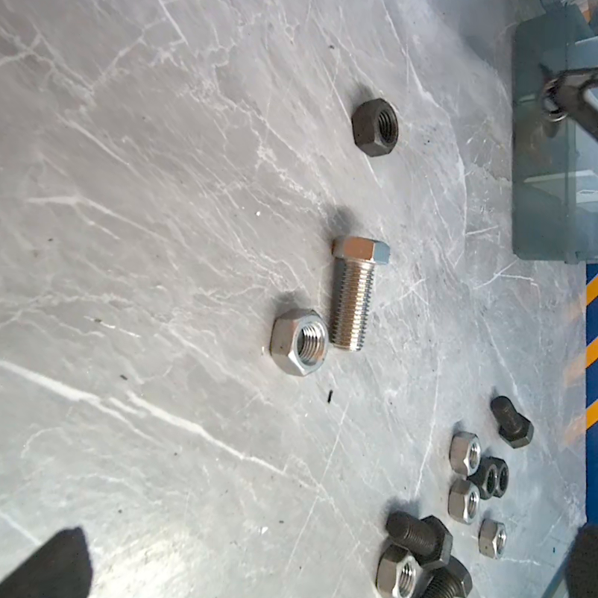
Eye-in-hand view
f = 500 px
[request] Depth to the large silver nut near [297, 333], please.
[reply] Roughly 20.8 centimetres.
[request] The large silver nut near [297, 333]: how wide?
[reply] Just about 2.5 centimetres.
[request] What distance separates the black nut near [372, 122] from the large silver nut near [297, 333]?
[reply] It comes to 10.6 centimetres.
[request] Tell me how far into the scene the silver bolt near [362, 253] sits, measured from the camera.
[reply] 23.0 centimetres from the camera.
